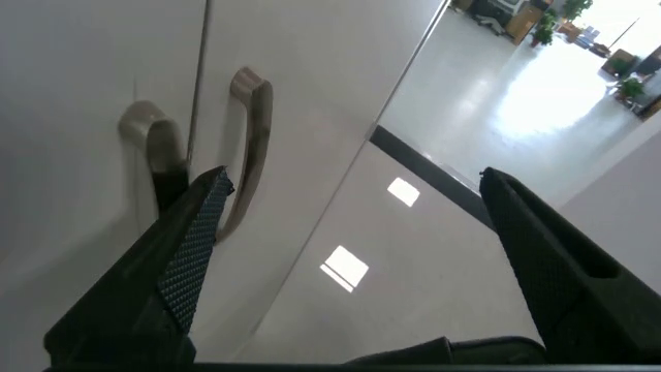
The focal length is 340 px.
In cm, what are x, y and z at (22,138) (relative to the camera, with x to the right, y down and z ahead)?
(-8.1, -1.4, 8.8)

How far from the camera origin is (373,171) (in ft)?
4.57

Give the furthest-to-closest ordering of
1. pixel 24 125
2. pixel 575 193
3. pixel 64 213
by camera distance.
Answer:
1. pixel 575 193
2. pixel 64 213
3. pixel 24 125

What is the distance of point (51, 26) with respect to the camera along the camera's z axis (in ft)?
0.28

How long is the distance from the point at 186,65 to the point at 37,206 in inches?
2.63

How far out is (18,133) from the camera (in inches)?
3.42

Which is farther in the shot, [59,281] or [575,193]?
[575,193]

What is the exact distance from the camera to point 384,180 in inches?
54.21

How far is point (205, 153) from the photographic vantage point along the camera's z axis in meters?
0.17

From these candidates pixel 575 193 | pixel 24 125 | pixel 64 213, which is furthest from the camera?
pixel 575 193

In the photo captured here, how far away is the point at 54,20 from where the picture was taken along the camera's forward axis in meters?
0.08

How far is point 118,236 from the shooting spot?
137mm

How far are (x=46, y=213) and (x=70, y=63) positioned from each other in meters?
0.05

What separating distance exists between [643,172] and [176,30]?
140.5 centimetres

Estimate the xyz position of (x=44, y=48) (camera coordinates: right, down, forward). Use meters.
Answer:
(-0.071, -0.036, 0.084)

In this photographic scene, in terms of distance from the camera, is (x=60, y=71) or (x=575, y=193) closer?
(x=60, y=71)

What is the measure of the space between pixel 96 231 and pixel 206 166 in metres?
0.06

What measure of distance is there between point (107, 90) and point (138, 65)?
0.01 m

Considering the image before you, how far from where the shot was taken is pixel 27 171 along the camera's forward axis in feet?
0.31

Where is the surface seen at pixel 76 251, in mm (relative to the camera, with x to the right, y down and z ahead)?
(-91, 22, 121)

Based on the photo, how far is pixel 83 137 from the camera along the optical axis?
0.342 feet

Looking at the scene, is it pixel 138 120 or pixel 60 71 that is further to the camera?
pixel 138 120
